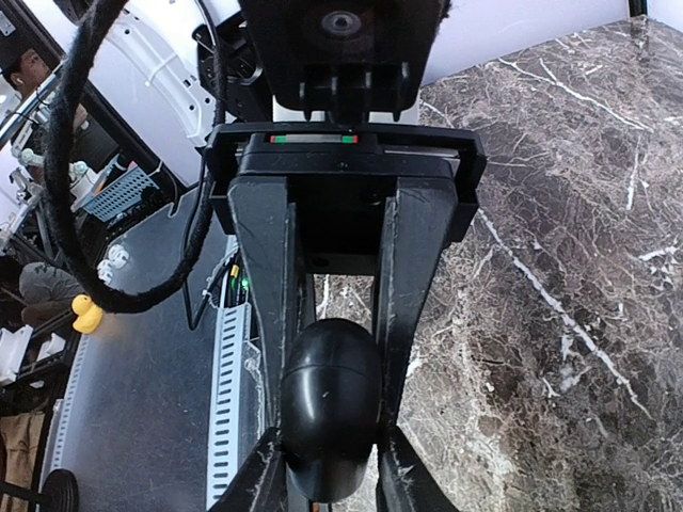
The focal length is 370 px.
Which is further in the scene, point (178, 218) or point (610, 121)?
point (178, 218)

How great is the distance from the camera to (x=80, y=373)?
0.496 metres

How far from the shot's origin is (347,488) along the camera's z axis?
0.286 feet

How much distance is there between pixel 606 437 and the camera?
0.576ft

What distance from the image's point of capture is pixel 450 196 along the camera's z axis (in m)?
0.106

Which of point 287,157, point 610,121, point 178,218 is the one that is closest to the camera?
point 287,157

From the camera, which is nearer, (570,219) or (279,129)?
(279,129)

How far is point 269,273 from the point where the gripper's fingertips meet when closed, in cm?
5.1

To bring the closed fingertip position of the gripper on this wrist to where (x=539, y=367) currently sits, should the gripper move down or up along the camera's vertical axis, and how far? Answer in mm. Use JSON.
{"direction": "down", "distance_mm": 29}

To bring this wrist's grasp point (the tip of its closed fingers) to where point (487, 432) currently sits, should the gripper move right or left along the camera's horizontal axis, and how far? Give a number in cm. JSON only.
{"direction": "right", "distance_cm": 10.9}

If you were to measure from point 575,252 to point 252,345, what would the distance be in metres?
0.321

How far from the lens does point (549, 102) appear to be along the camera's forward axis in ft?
1.252

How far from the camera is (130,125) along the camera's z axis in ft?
1.895

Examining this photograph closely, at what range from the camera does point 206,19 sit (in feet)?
0.600

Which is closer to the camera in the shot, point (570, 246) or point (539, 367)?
point (539, 367)

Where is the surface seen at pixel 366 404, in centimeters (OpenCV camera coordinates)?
(0.8, 3.4, 8.0)

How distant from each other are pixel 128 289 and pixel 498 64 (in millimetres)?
718

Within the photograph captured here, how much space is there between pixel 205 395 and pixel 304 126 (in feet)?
1.072

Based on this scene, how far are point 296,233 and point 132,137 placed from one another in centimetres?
64.0

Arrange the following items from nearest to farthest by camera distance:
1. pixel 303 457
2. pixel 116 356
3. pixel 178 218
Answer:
1. pixel 303 457
2. pixel 116 356
3. pixel 178 218

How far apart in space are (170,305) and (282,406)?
17.75 inches

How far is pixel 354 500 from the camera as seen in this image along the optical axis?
23.1 cm

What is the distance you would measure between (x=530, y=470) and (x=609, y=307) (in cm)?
13.6

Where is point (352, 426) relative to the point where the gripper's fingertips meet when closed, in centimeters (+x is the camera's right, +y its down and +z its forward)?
(0.5, -1.4, -1.7)

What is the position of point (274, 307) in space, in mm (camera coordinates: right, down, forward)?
(-16, 14, 101)

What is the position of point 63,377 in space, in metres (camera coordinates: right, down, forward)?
(-0.490, 0.220, 0.521)

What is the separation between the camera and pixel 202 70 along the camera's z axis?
0.214 meters
